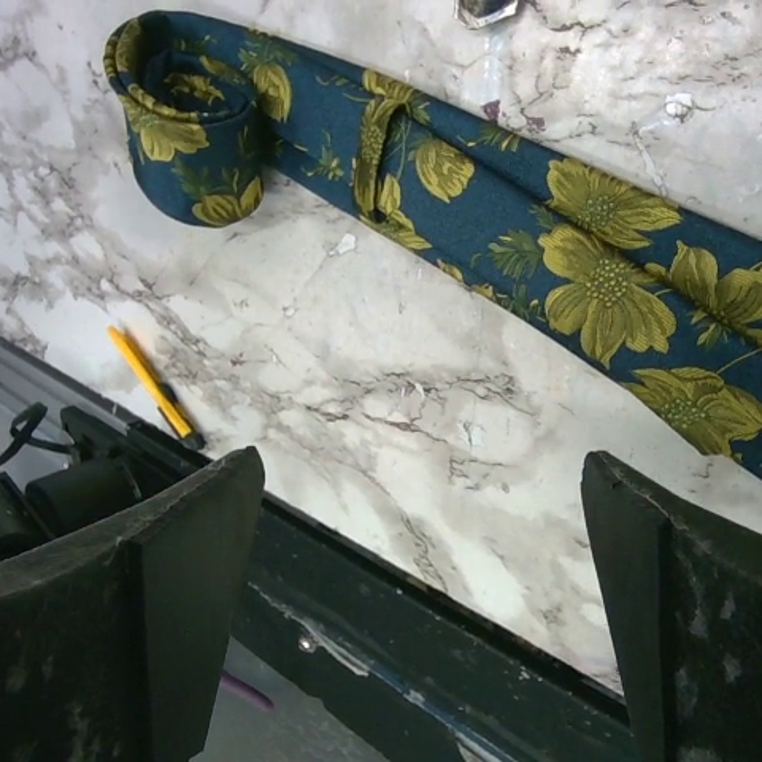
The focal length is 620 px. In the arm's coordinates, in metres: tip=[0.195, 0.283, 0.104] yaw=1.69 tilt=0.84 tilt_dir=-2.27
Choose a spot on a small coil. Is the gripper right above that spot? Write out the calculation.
Small coil: pixel (186, 119)
Where the gripper would land: (584, 378)
Gap right in the image ≈ -0.134 m
Gap up in the image ≈ 0.092 m
Image right, in the arm's axes = (cos(yaw), sin(yaw)) = (cos(1.69), sin(1.69)) = (-0.119, 0.993)
Image up, in the arm's axes = (-sin(yaw), cos(yaw)) = (-0.993, -0.119)
Move = gap right × image right + gap up × image up = -0.134 × (-0.119, 0.993) + 0.092 × (-0.993, -0.119) = (-0.075, -0.144) m
New position = tip + move = (0.195, 0.283) + (-0.075, -0.144) = (0.120, 0.139) m
Distance to move = √((-0.075)² + (-0.144)²) = 0.162 m
Lined up (within 0.02 m)? 0.162 ≥ 0.02, so no
